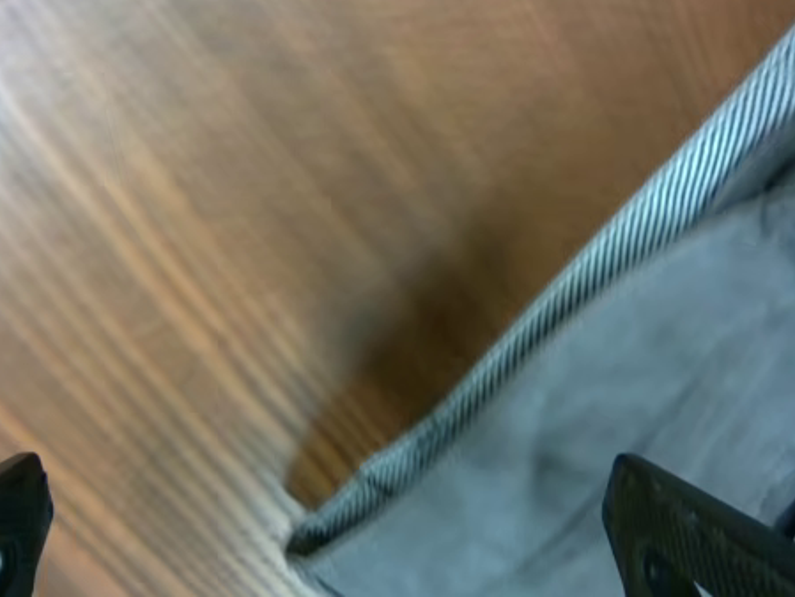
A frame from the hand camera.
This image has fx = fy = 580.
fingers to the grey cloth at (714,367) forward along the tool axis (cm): 7.6
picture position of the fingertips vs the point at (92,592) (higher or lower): higher
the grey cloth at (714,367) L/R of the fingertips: right
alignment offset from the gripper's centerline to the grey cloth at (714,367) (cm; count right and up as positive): [11.9, -3.0]
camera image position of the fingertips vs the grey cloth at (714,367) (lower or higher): lower
